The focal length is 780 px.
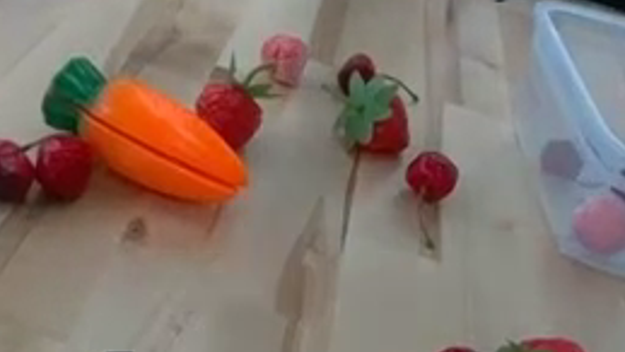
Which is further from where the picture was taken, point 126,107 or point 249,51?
point 249,51

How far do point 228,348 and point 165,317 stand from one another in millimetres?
27

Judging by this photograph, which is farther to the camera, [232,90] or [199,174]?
[232,90]

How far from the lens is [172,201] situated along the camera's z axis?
0.351 meters

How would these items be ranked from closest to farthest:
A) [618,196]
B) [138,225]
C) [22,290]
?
[22,290]
[138,225]
[618,196]

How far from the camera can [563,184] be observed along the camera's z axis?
16.24 inches

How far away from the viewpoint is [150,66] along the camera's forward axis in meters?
0.443

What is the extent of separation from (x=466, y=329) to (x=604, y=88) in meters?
0.287

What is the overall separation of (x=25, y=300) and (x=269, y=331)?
0.094 m

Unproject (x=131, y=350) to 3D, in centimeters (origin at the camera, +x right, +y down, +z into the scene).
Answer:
(-6.6, 6.4, 27.6)

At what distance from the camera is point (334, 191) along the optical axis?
15.51 inches

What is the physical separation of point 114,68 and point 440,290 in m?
0.213

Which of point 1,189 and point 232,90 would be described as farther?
point 232,90

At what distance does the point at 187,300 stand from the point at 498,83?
0.323 metres

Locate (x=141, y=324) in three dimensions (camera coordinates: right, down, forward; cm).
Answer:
(-6.5, 5.6, 28.8)

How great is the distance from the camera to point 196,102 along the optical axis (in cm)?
42.4

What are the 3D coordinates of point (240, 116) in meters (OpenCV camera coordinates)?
(-0.036, -0.028, 0.379)

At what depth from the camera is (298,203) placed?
0.378 metres

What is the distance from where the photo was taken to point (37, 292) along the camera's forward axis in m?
0.285

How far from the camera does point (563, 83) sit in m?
0.423

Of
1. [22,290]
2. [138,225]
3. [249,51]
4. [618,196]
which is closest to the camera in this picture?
[22,290]

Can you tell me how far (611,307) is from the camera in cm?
38.2

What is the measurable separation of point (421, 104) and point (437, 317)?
0.614 feet
